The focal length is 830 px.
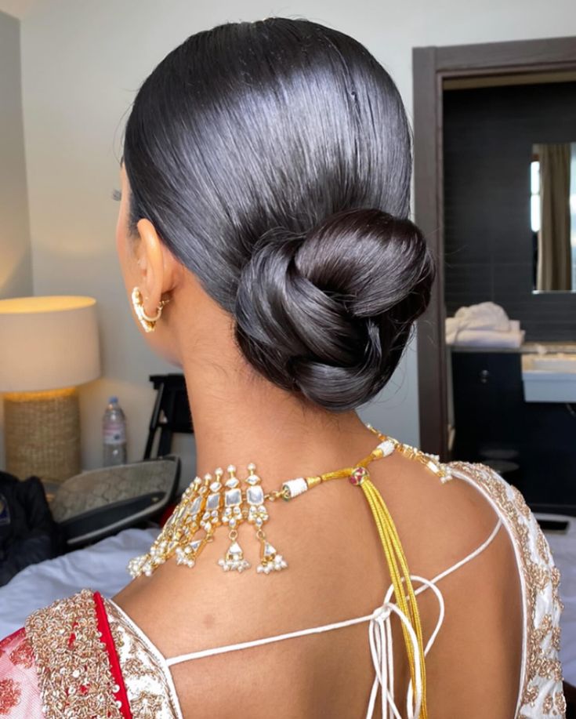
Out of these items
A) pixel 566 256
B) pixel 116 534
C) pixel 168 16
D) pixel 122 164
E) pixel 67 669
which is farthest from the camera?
pixel 566 256

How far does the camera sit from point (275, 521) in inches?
23.0

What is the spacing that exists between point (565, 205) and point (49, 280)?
2.49 m

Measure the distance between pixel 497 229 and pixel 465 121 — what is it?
0.56 metres

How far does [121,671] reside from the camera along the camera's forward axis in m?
0.52

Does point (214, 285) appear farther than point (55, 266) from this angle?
No

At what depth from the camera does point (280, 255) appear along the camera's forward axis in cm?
55

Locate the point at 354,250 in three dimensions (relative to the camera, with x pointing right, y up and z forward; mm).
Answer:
(45, 73, 555)

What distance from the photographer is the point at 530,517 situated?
2.57 ft

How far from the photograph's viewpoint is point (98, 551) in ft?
7.09

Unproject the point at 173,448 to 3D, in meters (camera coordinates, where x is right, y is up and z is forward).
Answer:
(-0.43, -0.34, 3.13)

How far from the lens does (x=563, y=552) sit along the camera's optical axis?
2041 millimetres

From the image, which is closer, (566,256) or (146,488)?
(146,488)

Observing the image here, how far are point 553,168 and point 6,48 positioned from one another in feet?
8.42

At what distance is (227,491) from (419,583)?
178 millimetres

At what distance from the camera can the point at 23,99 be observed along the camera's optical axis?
3.05 meters

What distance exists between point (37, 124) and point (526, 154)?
235 centimetres

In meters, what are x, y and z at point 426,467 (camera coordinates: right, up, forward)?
(0.12, -0.09, 0.71)

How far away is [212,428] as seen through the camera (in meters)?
0.62

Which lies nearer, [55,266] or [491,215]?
[55,266]

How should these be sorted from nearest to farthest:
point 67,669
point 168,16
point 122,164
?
point 67,669, point 122,164, point 168,16

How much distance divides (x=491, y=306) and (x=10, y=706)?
12.4 ft

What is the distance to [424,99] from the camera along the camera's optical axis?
2.77 meters
